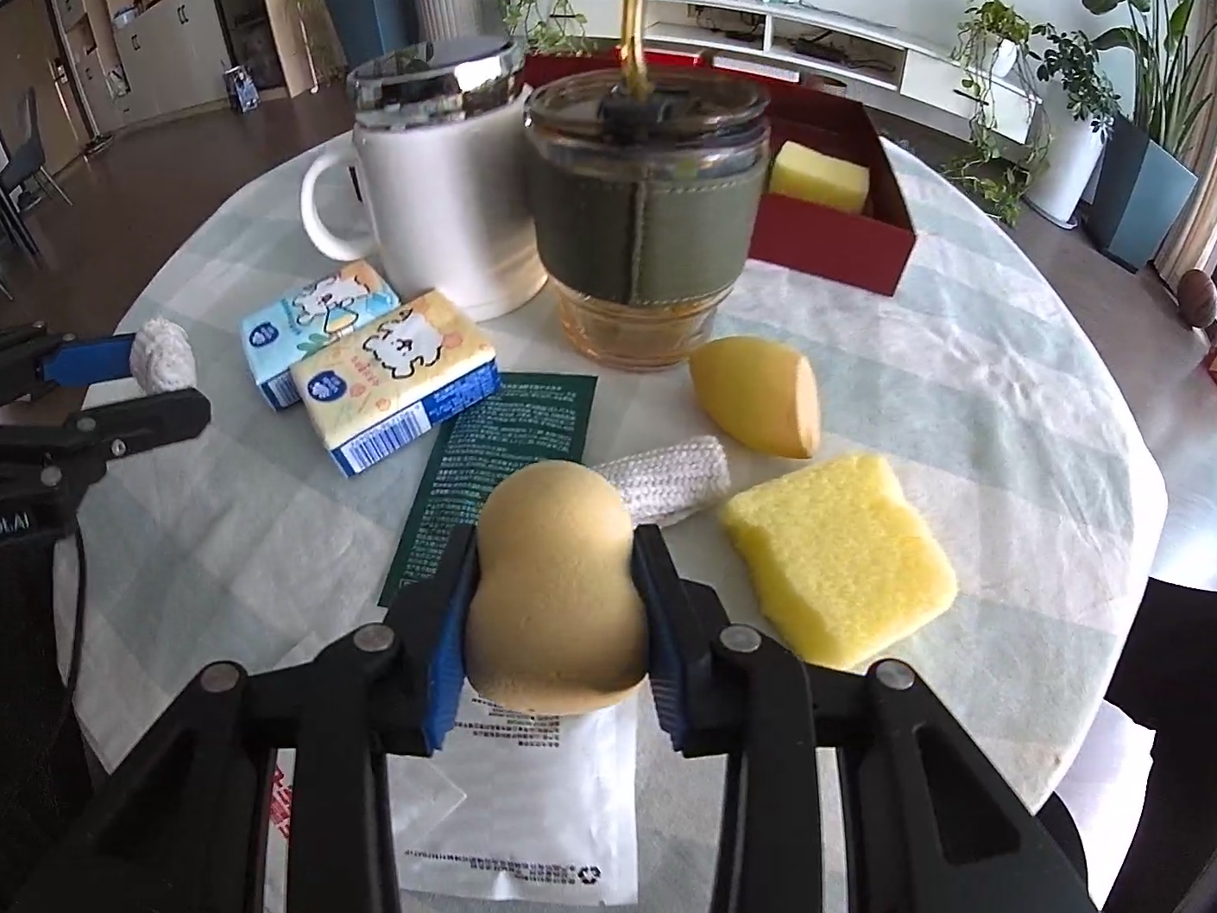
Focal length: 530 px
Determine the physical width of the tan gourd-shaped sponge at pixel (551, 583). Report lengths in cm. 3.1 centimeters
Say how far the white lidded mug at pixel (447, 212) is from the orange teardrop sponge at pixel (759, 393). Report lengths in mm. 135 millimeters
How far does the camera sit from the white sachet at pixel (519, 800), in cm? 11.6 centimeters
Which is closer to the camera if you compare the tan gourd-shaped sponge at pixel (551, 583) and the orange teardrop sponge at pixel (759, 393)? The tan gourd-shaped sponge
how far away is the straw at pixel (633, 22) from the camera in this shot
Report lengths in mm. 138 millimeters
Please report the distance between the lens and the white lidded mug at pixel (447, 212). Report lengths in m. 0.197 meters
